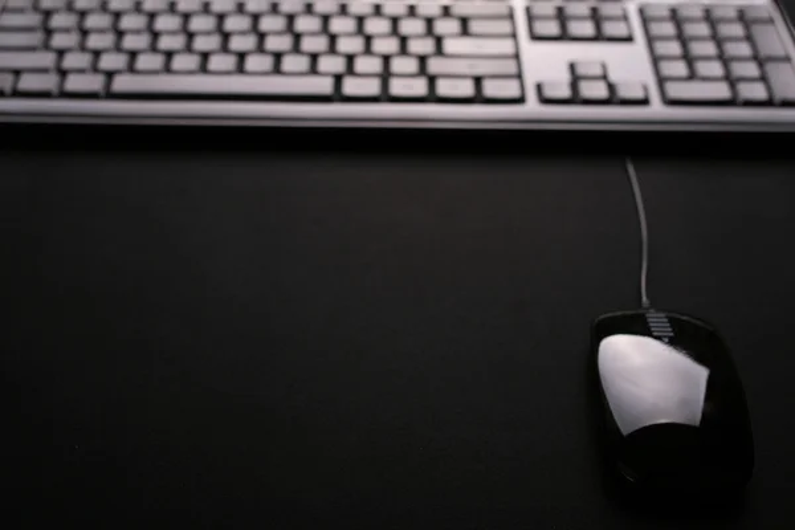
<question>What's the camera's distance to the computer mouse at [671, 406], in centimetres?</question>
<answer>The camera is 49.4 centimetres from the computer mouse at [671, 406].</answer>
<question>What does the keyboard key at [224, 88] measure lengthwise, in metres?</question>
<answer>About 0.111 metres.</answer>
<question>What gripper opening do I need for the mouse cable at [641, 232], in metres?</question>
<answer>Close to 0.004 metres.</answer>
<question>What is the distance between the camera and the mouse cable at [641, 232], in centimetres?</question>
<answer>Roughly 57.4 centimetres.</answer>
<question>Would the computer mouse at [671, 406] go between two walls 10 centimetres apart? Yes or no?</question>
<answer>yes</answer>
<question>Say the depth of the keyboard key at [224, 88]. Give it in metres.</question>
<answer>About 0.589 metres from the camera.</answer>
